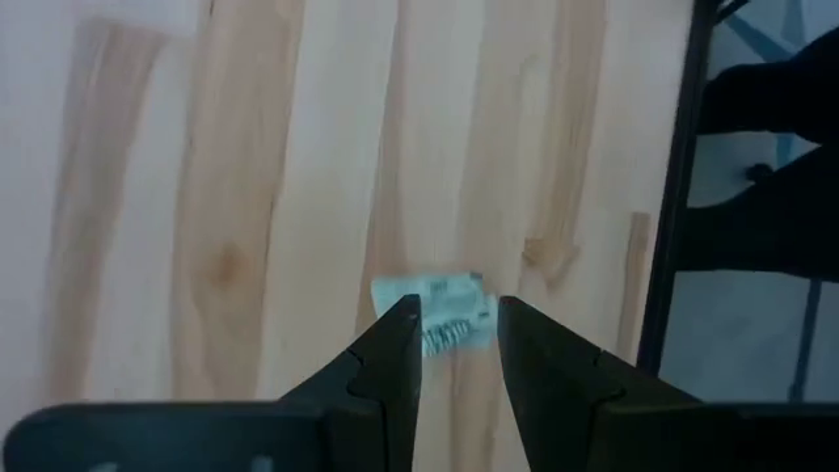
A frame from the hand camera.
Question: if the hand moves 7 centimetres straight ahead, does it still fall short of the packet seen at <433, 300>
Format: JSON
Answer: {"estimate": true}

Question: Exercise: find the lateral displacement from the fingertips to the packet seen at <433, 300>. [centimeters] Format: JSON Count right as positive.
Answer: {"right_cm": -0.5}

